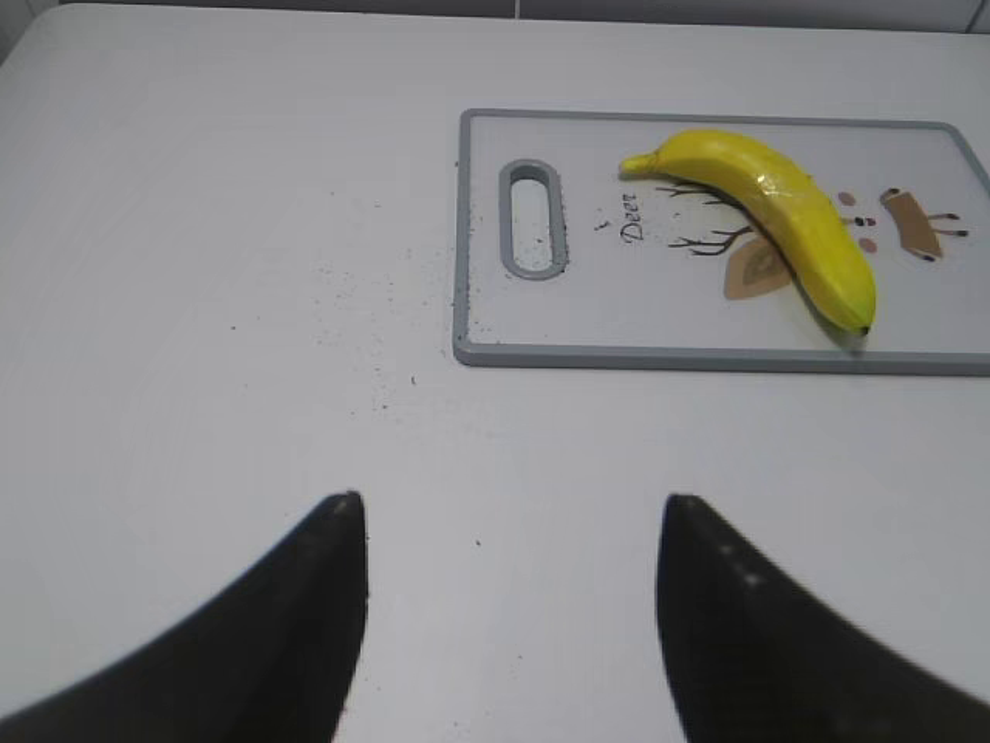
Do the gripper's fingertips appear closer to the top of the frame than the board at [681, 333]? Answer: no
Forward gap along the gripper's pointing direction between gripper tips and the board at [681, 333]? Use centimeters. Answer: 30 centimeters
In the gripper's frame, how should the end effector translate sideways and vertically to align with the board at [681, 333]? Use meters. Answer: right: 0.10 meters and down: 0.07 meters
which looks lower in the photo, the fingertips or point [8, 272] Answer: the fingertips
